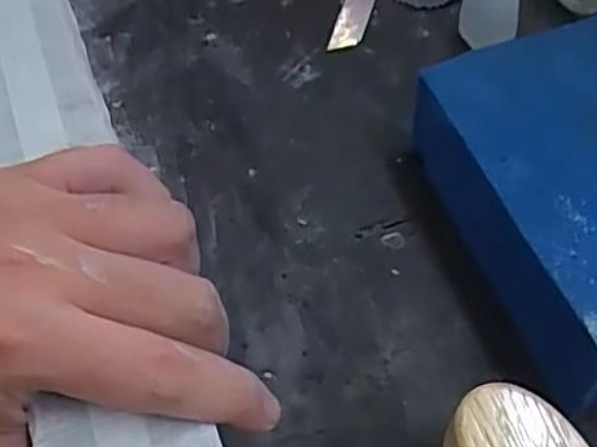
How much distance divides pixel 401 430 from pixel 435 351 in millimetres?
40

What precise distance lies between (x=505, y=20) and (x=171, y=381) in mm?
285

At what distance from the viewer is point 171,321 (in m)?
0.23

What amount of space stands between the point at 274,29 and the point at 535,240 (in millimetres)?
227

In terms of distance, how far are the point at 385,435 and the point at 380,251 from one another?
9.0cm

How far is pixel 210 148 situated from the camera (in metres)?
0.39

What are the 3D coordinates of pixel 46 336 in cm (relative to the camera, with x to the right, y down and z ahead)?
(-7.3, 3.3, 21.5)

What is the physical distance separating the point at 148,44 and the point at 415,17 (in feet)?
0.53

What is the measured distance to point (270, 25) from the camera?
0.45 metres

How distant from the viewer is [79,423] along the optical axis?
9.17 inches

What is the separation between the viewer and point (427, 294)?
0.33 meters

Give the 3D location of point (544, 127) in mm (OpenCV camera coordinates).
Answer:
(104, -40, 311)

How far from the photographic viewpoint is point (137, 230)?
0.24 m

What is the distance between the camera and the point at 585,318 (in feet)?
0.85

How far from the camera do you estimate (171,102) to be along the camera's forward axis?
16.25 inches

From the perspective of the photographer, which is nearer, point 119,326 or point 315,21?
point 119,326

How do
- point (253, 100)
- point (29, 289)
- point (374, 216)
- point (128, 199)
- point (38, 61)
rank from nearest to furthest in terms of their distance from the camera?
point (29, 289), point (128, 199), point (38, 61), point (374, 216), point (253, 100)

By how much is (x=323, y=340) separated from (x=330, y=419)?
0.04 meters

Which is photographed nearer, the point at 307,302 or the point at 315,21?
the point at 307,302

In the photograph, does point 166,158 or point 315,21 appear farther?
point 315,21

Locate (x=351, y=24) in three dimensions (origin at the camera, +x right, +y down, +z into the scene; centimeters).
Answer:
(3.1, -11.6, 44.2)

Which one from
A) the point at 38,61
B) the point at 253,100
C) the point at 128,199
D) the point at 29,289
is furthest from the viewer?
the point at 253,100

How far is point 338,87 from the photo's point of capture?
1.347 feet
